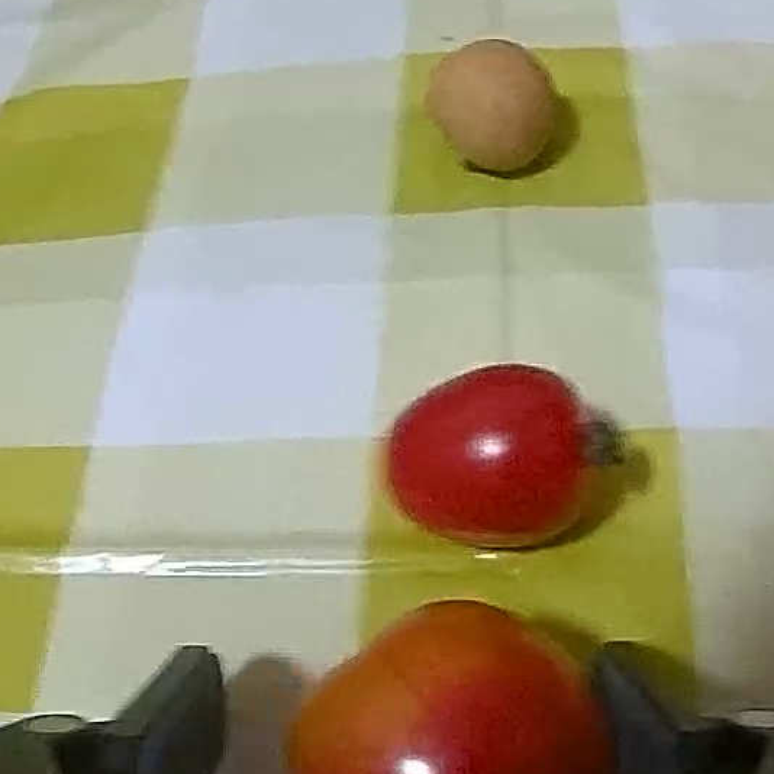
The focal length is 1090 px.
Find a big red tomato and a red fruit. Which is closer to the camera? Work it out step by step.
Big red tomato: at (445, 758), depth ≈ 12.4 cm
Red fruit: at (493, 457), depth ≈ 17.0 cm
Comparison: 12.4 < 17.0
Answer: big red tomato
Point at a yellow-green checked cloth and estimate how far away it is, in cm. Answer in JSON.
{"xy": [42, 405], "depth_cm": 21.6}
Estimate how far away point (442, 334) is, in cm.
21.3
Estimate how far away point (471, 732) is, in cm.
12.5
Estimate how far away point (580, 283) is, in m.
0.22
